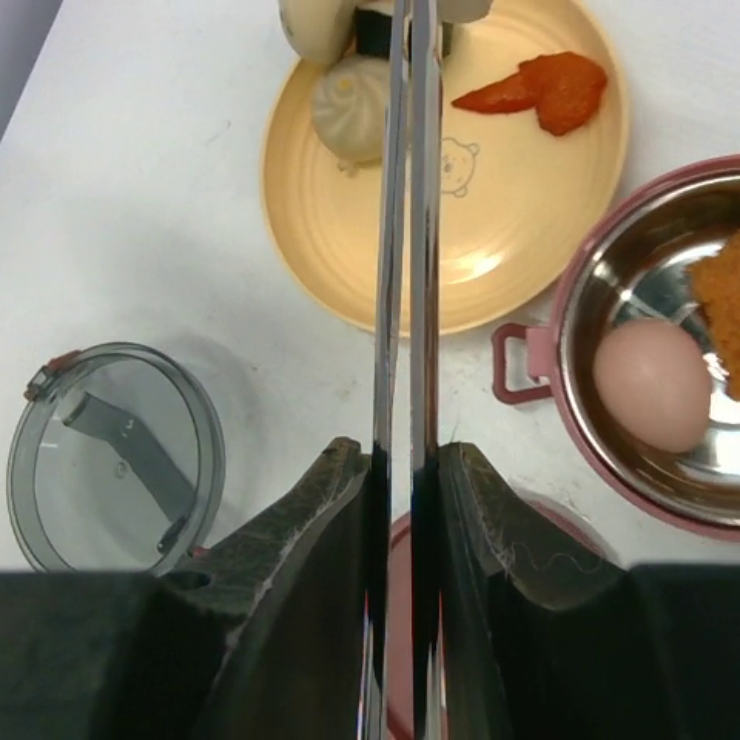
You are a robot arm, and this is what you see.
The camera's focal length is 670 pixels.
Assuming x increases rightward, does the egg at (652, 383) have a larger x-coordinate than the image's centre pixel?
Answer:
Yes.
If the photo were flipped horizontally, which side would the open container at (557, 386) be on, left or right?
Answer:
Left.
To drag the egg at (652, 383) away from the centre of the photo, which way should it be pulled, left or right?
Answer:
Right.
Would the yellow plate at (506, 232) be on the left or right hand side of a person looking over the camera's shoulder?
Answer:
Right.
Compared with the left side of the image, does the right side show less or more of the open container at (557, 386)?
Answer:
More.
